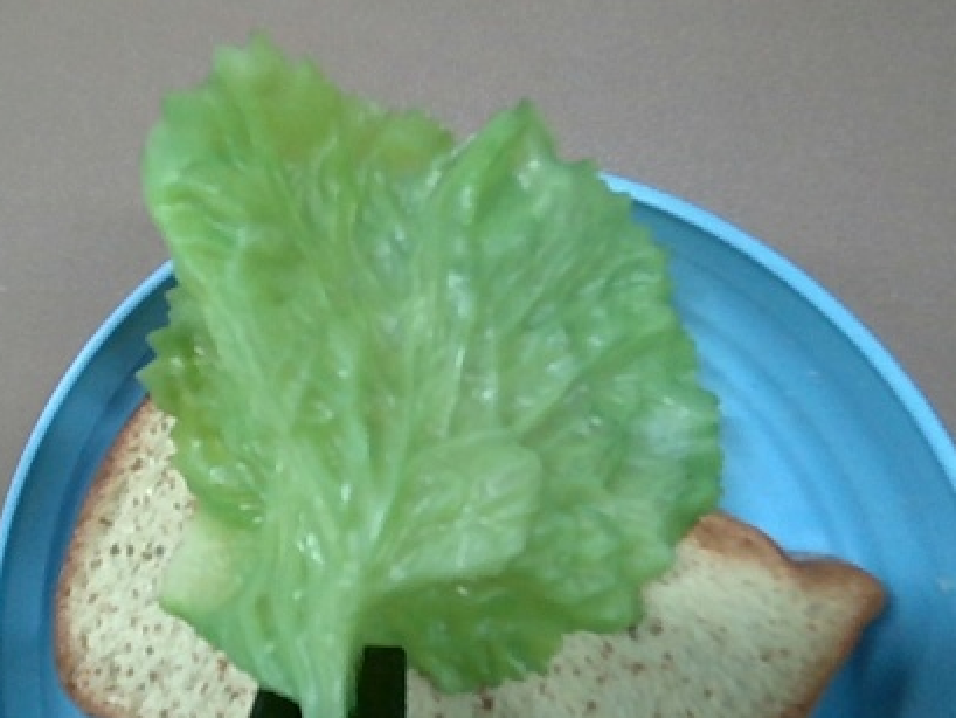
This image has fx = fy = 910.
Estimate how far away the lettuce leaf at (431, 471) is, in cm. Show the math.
Real size ≈ 8.7 cm
Endpoints: (192, 494), (718, 444)
Size in the image = √((718 - 192)² + (494 - 444)²) = 528 px
Depth = focal length × real size / size in the image = 910 × 8.7 / 528 = 15.0 cm
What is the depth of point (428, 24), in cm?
20.8
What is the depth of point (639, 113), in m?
0.19
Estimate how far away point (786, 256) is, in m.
0.18
